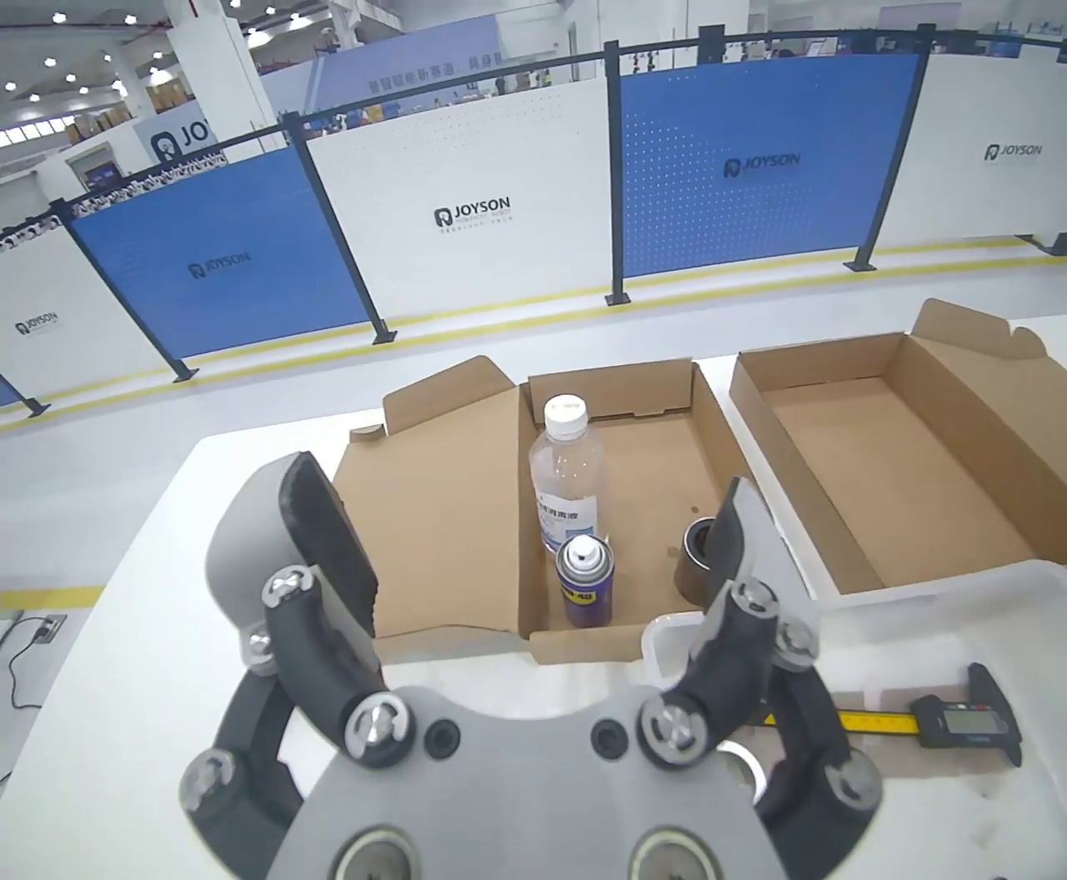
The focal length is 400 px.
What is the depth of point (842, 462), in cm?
42.7
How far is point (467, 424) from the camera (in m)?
0.492
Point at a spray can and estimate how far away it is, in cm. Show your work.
Pixel: (583, 560)
Endpoints: (560, 580), (613, 580)
Size in pixels = 613 - 560 = 53 px
Actual size ≈ 3.9 cm
Distance = focal length * actual size / size in pixels = 400 * 3.9 / 53 = 29.4 cm
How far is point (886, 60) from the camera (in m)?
1.571
